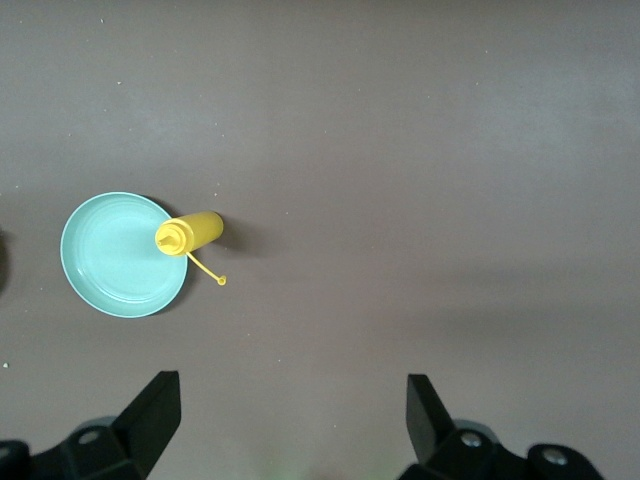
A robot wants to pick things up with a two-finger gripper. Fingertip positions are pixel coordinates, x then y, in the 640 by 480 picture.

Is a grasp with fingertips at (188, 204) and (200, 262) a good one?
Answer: Yes

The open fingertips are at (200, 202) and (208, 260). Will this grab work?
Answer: No

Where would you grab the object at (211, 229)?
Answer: [[170, 210], [192, 260]]

